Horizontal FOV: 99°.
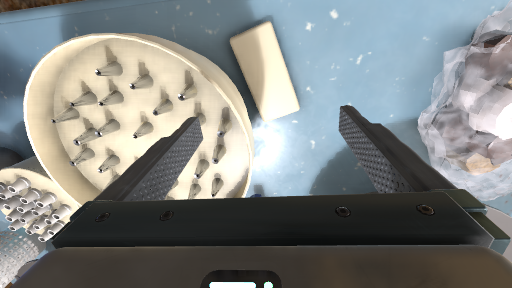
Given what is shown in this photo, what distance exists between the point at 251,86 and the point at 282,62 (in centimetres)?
6.3

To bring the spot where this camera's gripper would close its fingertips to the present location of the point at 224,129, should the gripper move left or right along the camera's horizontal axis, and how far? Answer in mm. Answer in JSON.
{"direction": "left", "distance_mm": 51}

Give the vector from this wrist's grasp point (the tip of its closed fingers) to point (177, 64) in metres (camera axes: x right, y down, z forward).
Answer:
(-0.108, -0.079, 0.066)

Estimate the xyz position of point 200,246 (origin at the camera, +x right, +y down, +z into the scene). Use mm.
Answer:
(-16, 30, 65)

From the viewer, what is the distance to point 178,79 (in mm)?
281

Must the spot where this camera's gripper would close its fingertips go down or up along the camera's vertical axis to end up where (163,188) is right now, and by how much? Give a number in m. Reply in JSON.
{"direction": "down", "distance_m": 0.047}

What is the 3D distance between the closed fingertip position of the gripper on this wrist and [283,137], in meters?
0.223

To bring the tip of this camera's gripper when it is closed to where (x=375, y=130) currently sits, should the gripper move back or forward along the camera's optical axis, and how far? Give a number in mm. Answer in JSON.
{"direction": "back", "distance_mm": 66}

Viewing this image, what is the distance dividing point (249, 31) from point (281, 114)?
14.1 centimetres

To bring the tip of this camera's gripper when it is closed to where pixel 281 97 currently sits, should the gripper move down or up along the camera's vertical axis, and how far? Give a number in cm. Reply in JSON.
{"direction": "up", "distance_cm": 6.0}

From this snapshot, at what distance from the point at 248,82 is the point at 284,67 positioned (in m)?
0.063

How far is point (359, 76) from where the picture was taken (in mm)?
366

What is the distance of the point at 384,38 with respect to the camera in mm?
338

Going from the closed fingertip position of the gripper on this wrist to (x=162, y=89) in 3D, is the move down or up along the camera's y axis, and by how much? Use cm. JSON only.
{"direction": "up", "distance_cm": 5.2}

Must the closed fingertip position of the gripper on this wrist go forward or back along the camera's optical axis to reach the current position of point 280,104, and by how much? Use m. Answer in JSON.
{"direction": "forward", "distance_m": 0.174}

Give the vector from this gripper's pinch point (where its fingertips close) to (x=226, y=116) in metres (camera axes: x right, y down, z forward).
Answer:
(-0.051, -0.018, 0.092)

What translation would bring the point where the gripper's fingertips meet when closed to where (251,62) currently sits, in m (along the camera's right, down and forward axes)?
(-0.018, -0.111, 0.146)

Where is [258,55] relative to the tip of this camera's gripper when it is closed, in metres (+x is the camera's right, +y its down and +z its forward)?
(-0.007, -0.120, 0.141)

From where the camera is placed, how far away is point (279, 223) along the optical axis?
0.223 ft

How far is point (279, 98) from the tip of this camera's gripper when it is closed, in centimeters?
18.1
